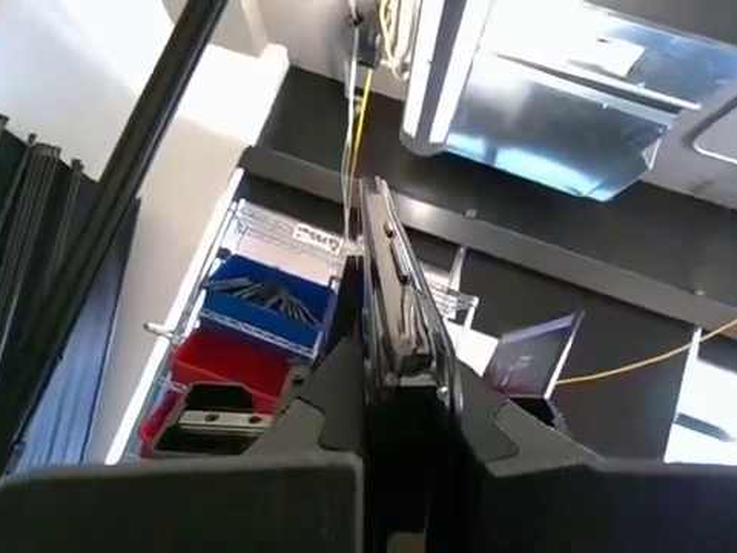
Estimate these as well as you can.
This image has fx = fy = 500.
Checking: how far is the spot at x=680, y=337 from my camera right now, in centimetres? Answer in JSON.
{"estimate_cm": 352.0}
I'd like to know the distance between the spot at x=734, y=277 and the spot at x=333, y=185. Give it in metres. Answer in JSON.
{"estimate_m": 2.910}
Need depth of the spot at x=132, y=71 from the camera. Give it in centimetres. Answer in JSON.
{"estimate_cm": 332.8}
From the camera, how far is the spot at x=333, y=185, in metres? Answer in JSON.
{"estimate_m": 3.729}
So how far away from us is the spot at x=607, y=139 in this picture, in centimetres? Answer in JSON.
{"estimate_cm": 279.4}
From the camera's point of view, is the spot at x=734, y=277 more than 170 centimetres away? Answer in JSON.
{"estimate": true}
